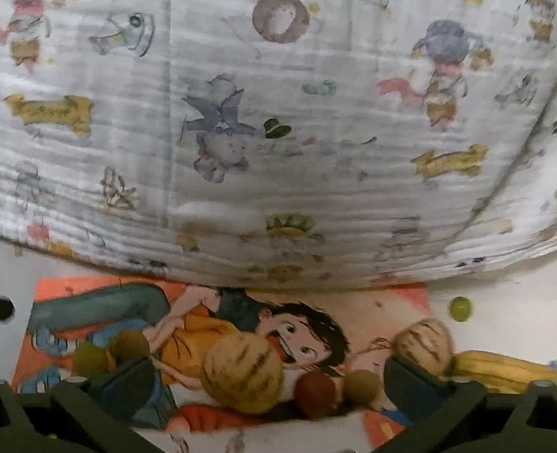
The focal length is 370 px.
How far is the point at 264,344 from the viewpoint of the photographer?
22.3 centimetres

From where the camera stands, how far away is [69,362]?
0.23 metres

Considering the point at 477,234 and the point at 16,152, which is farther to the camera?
the point at 477,234

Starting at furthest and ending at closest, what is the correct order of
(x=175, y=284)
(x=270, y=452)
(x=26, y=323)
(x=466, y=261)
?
1. (x=466, y=261)
2. (x=175, y=284)
3. (x=26, y=323)
4. (x=270, y=452)

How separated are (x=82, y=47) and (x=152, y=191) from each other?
118 mm

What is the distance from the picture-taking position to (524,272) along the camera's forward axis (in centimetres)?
40.7

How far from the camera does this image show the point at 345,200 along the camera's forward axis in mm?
284

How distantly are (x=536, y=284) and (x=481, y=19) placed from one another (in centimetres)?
36.1

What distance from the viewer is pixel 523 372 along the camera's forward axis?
254mm

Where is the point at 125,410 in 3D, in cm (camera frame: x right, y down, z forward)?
(-4.8, 5.6, 9.9)

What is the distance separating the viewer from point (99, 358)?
22.1cm

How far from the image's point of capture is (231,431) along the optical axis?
8.24 inches

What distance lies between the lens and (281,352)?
285 mm

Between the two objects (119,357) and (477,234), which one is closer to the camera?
(119,357)

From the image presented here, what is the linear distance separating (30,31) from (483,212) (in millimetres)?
409

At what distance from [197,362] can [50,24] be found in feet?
0.88

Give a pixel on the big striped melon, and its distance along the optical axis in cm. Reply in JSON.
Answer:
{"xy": [241, 377], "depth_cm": 20.4}

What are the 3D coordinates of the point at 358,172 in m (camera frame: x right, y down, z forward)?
(0.059, -0.041, 0.275)
